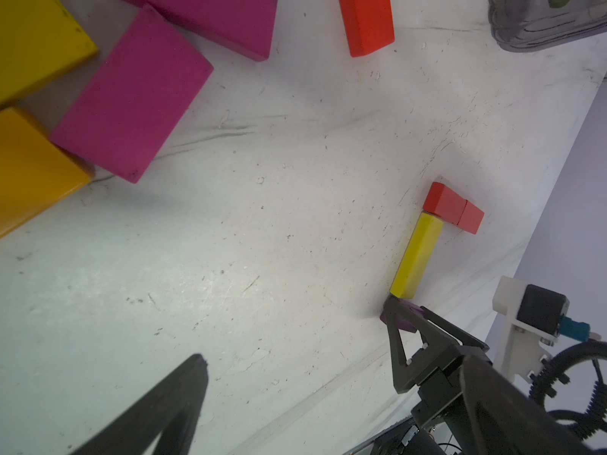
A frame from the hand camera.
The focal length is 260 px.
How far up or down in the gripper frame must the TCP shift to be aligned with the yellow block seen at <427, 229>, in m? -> Down 0.037 metres.
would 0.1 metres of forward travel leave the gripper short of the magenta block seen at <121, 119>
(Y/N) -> N.
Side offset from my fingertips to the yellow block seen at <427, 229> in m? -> Right 0.094 metres.
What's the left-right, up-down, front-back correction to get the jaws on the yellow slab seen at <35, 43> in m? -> Left 0.098 metres, then up 0.100 metres, then forward 0.037 metres.
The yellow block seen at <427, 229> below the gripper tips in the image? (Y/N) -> N.
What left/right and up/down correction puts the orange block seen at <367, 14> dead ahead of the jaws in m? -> Right 0.018 metres, then up 0.123 metres.
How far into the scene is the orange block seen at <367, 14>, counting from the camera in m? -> 0.150 metres.
